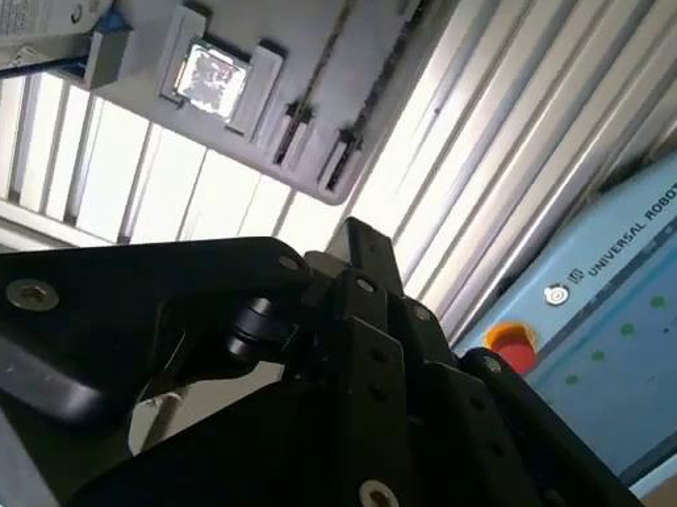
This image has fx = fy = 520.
Check if the surface at <444, 82> is closer to camera than the surface at <563, 382>.
Answer: yes
Please report how much more distance separates the camera from the surface at <327, 201> than from the surface at <389, 367>. Give it in cm.
Answer: roughly 26 centimeters
Depth to the surface at <459, 156>, please. Give it in cm.
Answer: roughly 34 centimeters
What's the range from the camera to the surface at <95, 461>? Give it in cm.
Answer: roughly 7 centimeters
In this image, is the surface at <133, 34> over 14 centimeters away from the camera?
Answer: yes
Based on this photo, what's the distance between the surface at <95, 461> and the surface at <563, 382>? Give it in cm.
Answer: roughly 39 centimeters
